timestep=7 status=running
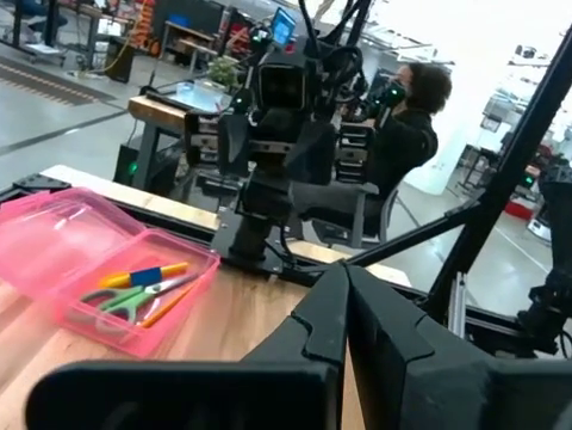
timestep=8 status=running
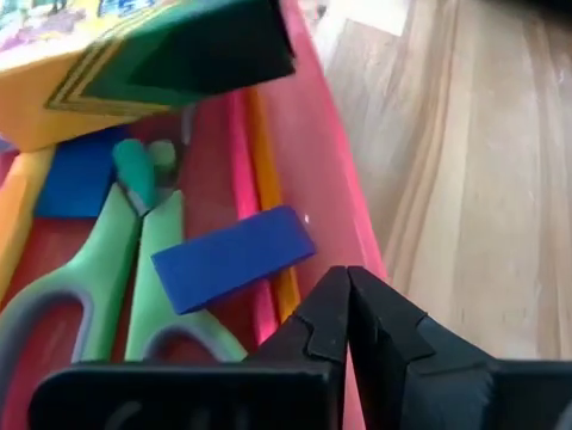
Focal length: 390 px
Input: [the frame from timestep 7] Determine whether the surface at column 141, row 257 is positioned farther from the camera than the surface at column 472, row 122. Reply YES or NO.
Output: NO
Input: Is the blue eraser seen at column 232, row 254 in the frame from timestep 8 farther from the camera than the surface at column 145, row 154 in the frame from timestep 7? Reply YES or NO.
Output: NO
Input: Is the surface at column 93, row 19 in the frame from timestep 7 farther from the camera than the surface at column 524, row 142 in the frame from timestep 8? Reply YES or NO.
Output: YES
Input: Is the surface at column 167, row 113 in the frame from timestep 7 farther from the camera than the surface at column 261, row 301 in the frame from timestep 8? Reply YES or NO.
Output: YES
